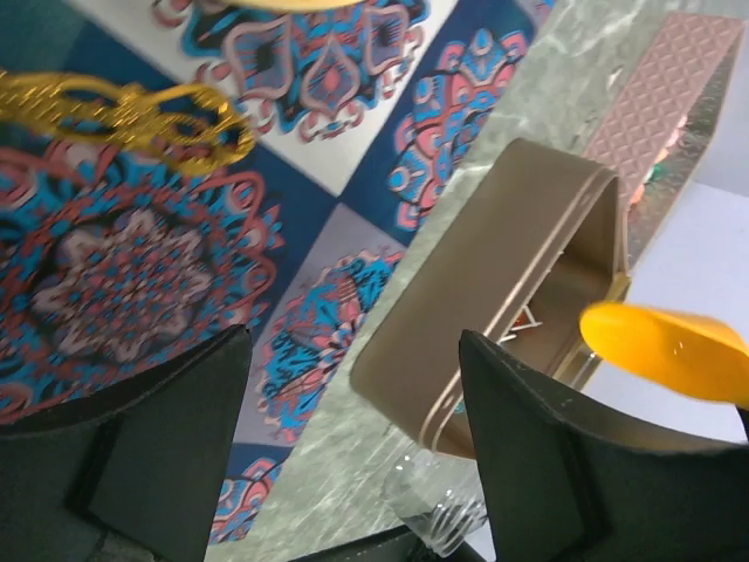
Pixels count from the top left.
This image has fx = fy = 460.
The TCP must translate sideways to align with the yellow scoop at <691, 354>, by 22.1 cm right.
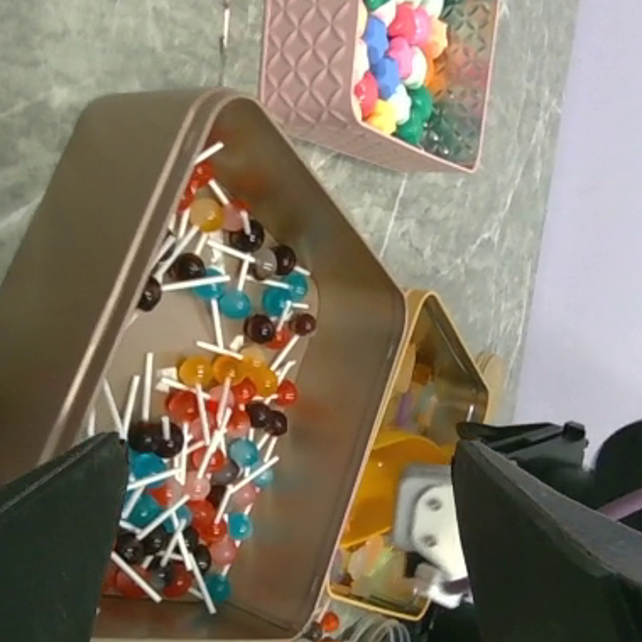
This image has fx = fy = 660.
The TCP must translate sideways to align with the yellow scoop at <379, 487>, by 4.7 cm right.
